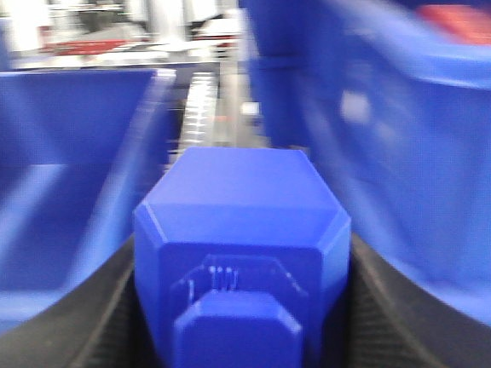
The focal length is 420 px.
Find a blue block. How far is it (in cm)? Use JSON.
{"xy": [237, 221], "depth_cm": 8.6}
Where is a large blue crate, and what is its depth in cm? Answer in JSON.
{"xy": [66, 146], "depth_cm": 71.7}
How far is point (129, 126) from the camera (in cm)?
69.9
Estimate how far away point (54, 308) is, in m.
0.079
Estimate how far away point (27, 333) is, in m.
0.069
